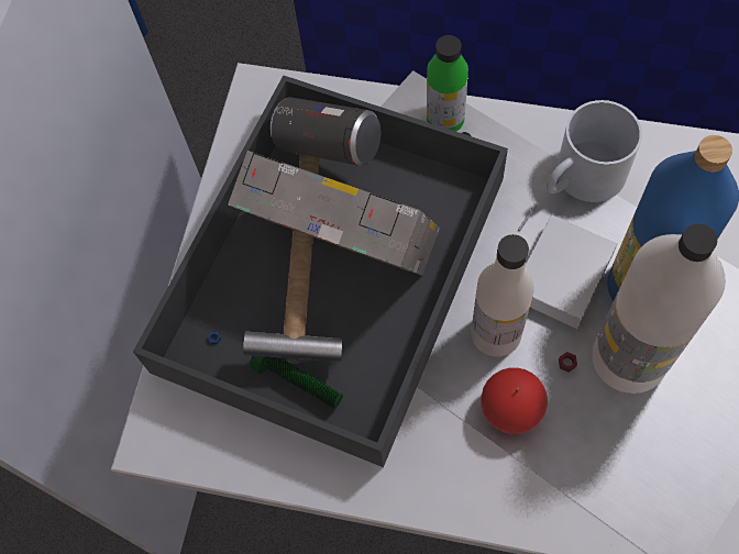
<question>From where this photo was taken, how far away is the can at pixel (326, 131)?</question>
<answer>Approximately 113.1 centimetres</answer>
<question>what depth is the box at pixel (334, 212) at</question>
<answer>Approximately 103.1 centimetres</answer>
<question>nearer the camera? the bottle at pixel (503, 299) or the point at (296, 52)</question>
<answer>The bottle at pixel (503, 299)</answer>
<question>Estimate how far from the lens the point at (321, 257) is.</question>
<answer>Approximately 119.8 centimetres</answer>
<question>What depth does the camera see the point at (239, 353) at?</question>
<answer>Approximately 115.1 centimetres</answer>
